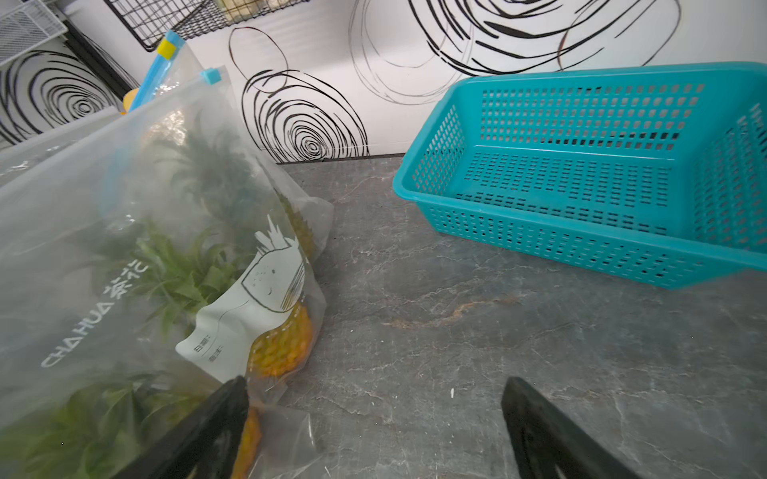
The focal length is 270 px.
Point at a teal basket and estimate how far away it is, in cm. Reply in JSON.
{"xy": [603, 170], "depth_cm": 38.7}
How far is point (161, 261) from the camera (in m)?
0.204
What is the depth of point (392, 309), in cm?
36.9
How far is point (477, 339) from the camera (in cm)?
31.4
